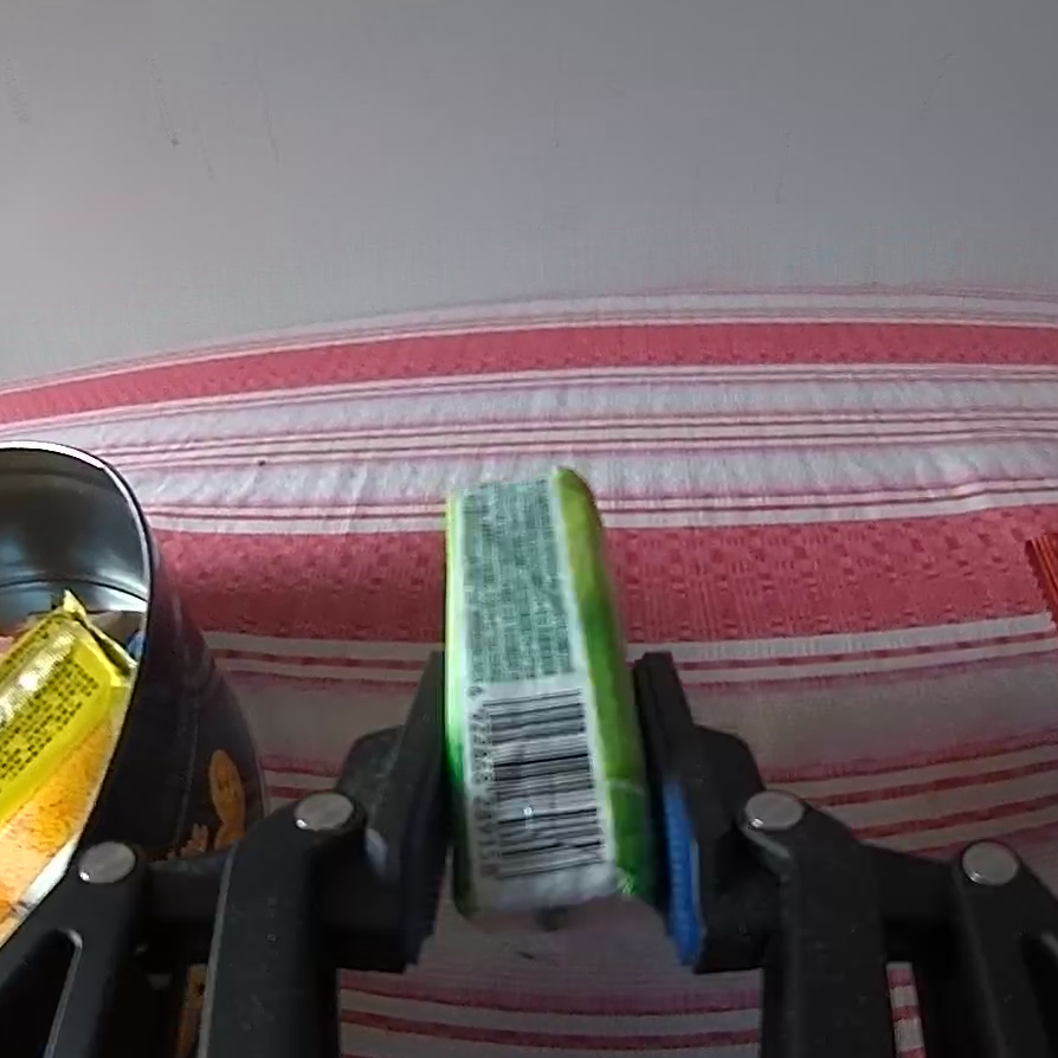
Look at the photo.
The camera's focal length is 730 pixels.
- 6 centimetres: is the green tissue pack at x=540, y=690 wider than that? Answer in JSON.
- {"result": false}
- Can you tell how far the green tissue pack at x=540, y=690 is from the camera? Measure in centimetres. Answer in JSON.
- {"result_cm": 10}
